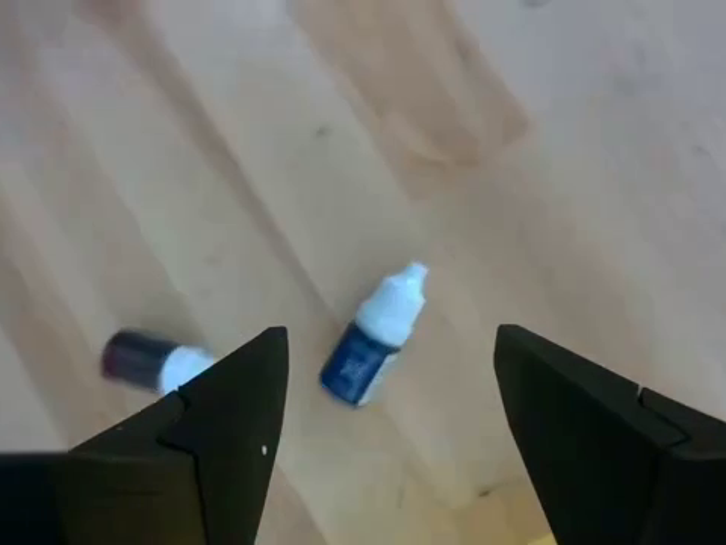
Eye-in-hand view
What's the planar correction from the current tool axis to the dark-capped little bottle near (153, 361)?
You'd move 80 mm to the left and 33 mm down.
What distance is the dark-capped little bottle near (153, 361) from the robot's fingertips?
The gap is 101 mm.
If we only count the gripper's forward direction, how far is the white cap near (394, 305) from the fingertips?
Roughly 40 mm.
